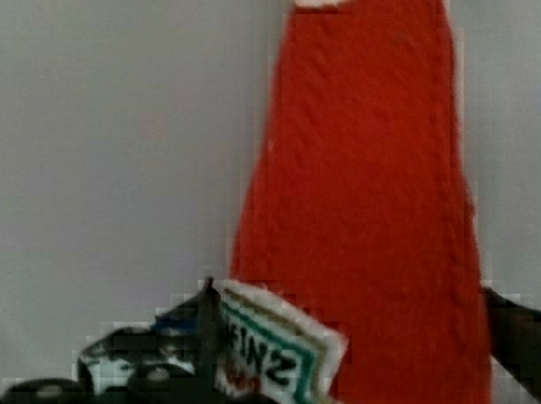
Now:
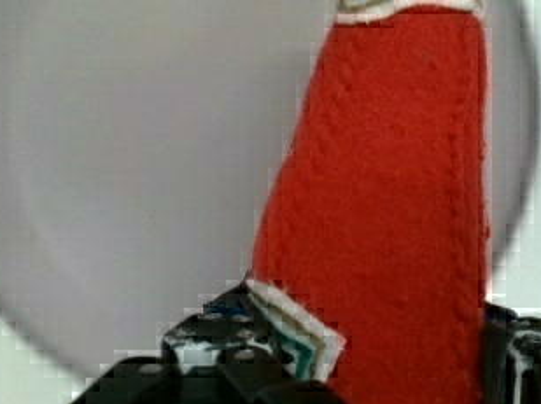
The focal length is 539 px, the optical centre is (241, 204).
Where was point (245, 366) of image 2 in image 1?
on the gripper
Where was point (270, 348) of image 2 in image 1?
on the gripper
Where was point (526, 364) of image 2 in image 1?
on the gripper
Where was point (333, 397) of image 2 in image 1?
on the gripper
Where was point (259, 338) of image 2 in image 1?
on the gripper
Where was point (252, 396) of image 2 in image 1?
on the gripper
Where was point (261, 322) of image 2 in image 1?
on the gripper
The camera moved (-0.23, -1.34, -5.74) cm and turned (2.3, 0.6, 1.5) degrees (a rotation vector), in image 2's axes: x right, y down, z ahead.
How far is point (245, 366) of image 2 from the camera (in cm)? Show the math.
Match in image 1: it moves with the camera, so can't triangulate
Depth by eye ≈ 10.5 cm
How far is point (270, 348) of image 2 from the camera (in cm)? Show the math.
Match in image 1: it moves with the camera, so can't triangulate
Depth by eye ≈ 11.6 cm
